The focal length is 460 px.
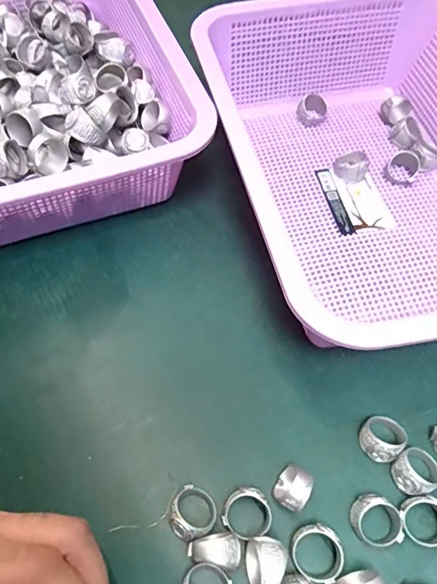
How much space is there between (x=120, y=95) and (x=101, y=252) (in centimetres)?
11.7

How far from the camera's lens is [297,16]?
397mm

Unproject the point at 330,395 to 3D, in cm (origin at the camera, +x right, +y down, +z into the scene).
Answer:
(7.2, 6.8, 30.3)

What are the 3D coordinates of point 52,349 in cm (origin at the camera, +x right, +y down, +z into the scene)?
(-11.4, 4.0, 31.0)

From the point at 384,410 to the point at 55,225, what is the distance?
0.262 meters

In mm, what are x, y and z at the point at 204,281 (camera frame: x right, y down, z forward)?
(-11, -7, 346)

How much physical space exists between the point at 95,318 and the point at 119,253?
57mm

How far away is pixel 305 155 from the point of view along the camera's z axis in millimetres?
412

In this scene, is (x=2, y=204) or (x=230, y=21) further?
(x=230, y=21)

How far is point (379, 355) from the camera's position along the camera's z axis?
319mm

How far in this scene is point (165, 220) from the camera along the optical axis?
36.9 cm

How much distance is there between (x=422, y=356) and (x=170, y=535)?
0.657ft

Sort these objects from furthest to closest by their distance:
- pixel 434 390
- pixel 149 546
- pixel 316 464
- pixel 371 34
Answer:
pixel 371 34, pixel 434 390, pixel 316 464, pixel 149 546

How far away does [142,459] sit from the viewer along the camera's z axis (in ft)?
0.899

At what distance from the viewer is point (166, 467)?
272mm

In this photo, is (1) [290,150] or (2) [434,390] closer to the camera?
(2) [434,390]

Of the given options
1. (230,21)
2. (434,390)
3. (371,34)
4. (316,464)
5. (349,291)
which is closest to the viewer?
(316,464)

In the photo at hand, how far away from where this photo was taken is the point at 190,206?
1.237 feet

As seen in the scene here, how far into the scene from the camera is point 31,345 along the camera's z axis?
310 mm

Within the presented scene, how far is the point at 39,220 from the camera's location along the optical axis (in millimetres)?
320

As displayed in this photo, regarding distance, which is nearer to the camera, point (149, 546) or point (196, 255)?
point (149, 546)

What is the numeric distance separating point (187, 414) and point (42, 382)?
0.319ft

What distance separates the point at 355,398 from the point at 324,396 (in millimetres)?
19
